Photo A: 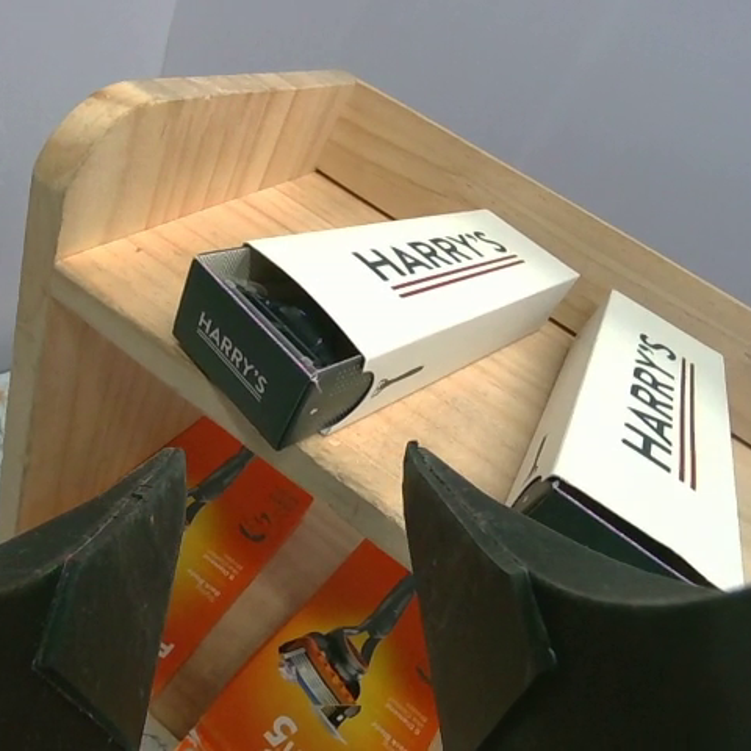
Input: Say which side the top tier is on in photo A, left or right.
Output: left
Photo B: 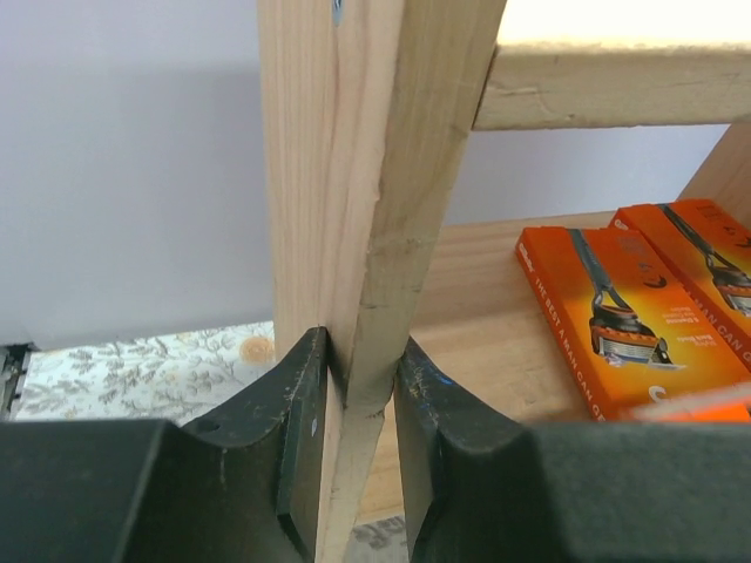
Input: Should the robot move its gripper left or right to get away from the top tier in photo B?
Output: left
